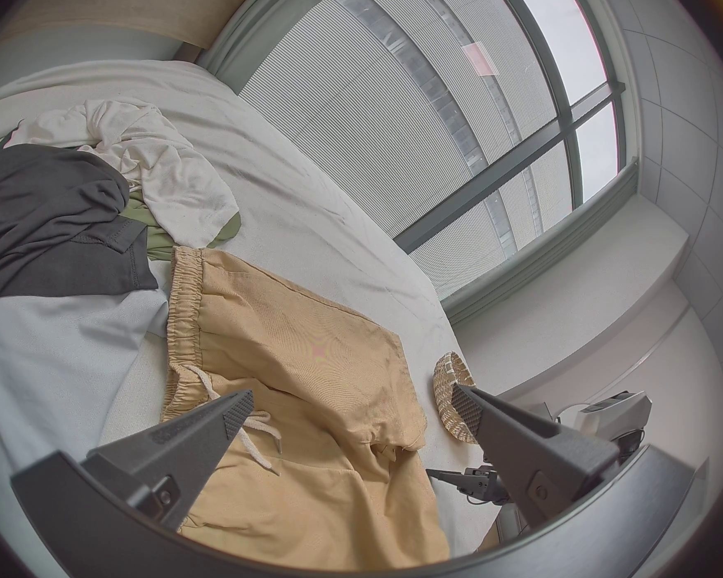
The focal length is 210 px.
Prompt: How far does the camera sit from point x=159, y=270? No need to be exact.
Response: roughly 17 cm

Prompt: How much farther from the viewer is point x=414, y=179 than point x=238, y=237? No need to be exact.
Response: roughly 93 cm

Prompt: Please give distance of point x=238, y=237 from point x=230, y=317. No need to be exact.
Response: roughly 18 cm

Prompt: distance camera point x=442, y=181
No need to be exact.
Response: roughly 125 cm

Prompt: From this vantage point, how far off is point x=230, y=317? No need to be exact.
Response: roughly 17 cm

